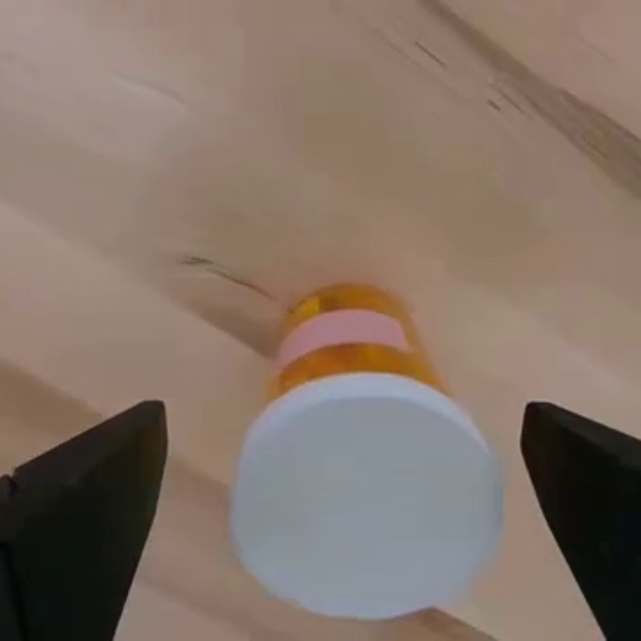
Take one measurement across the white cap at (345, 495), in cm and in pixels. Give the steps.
Real size ≈ 4.2 cm
Endpoints: (232, 495), (501, 495)
Size in the image = 501 - 232 = 269 px
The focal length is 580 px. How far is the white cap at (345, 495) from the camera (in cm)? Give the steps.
Distance = focal length · real size / size in the image = 580 · 4.2 / 269 = 9.1 cm
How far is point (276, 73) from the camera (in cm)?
13.0
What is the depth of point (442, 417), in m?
0.09
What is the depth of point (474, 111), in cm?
13.1
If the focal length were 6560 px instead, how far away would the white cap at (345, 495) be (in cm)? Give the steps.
Distance = focal length · real size / size in the image = 6560 · 4.2 / 269 = 102.4 cm
